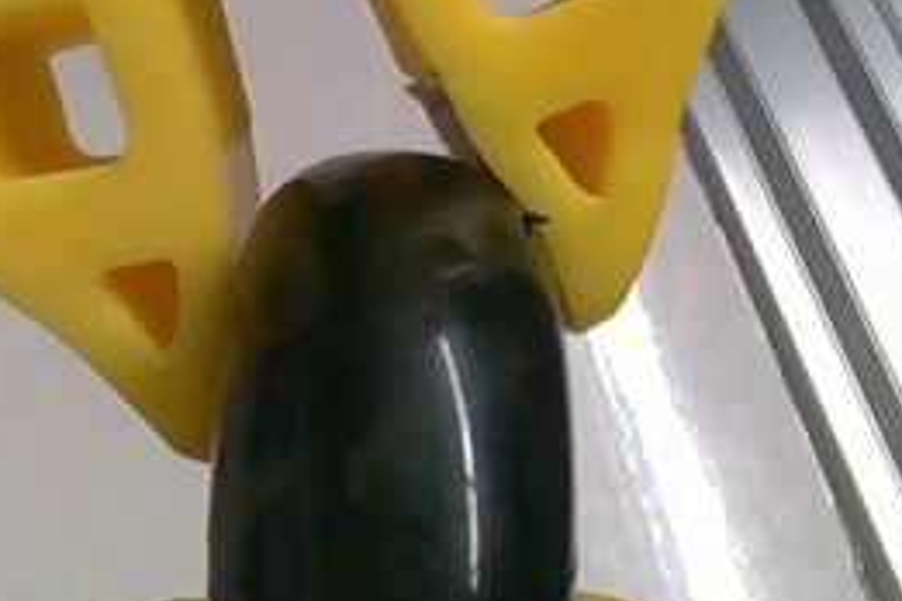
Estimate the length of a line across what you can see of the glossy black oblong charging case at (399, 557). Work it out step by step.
Actual span ≈ 1.9 cm
Endpoints: (212, 557), (571, 557)
Apparent span = 571 − 212 = 359 px
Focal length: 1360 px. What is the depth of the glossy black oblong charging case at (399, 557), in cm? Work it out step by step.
Depth = focal length × actual span / apparent span = 1360 × 1.9 / 359 = 7.2 cm
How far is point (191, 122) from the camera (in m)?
0.081
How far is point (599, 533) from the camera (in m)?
0.274
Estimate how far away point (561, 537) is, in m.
0.071
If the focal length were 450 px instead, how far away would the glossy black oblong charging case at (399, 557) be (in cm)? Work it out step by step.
Depth = focal length × actual span / apparent span = 450 × 1.9 / 359 = 2.4 cm
